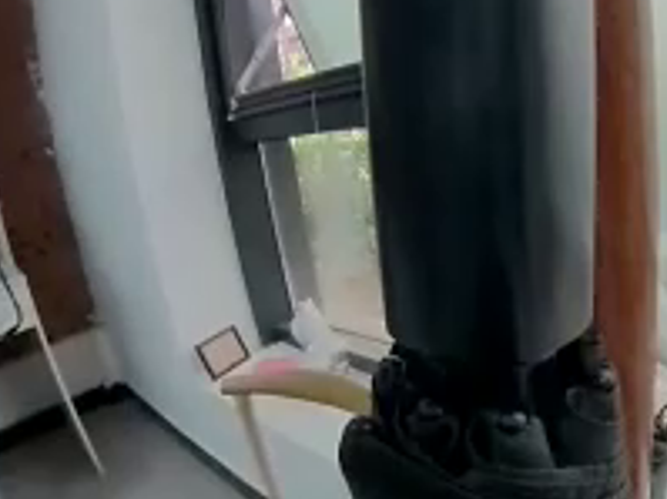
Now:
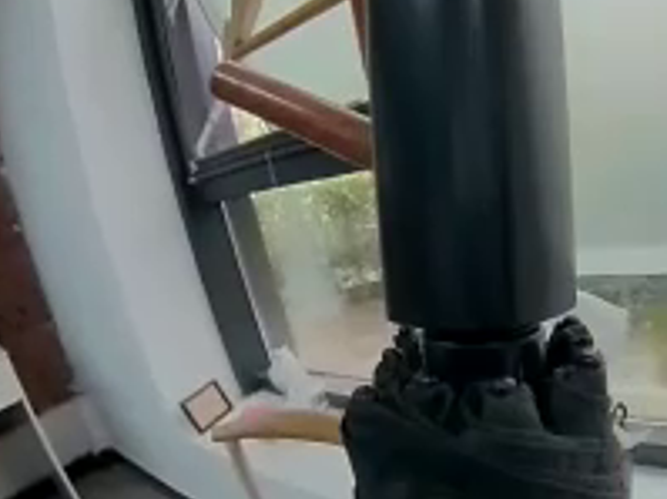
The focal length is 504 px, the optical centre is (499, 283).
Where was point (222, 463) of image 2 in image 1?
[231, 413]
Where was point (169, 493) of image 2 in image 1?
[174, 435]
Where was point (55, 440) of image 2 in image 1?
[66, 370]
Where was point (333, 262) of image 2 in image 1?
[367, 220]
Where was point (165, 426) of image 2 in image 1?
[179, 368]
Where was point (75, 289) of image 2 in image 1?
[101, 219]
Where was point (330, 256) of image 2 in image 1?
[364, 213]
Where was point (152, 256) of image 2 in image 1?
[182, 192]
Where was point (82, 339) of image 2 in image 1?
[104, 270]
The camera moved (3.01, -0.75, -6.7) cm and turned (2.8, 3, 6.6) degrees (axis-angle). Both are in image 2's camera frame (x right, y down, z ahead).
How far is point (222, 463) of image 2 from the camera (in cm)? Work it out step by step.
In image 1: (231, 413)
Lens distortion: too large to triangulate
Depth ~ 121.0 cm
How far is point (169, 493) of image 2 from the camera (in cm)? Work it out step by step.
In image 1: (174, 435)
Lens distortion: too large to triangulate
Depth ~ 163.6 cm
